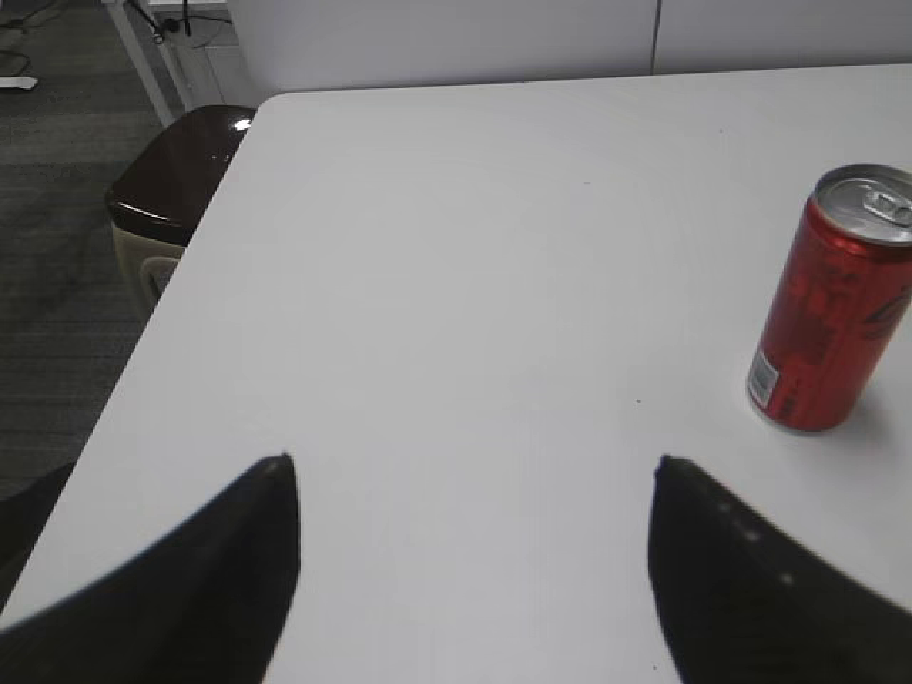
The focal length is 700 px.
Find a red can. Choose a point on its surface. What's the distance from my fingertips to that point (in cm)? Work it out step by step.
Where the fingertips would meet: at (472, 525), depth ~ 12.0 cm
Red can: at (830, 321), depth ~ 32.5 cm
Forward = object depth - fingertip depth = 32.5 - 12.0 = 20.5 cm
Right of the fingertips ~ 16.9 cm
Down from the fingertips ~ -3.4 cm
Distance = sqrt(forward**2 + right**2 + down**2) = sqrt(20.5**2 + 16.9**2 + (-3.4)**2) = 26.8 cm
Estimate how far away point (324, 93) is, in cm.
67.3
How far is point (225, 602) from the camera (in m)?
0.090
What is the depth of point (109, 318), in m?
1.387
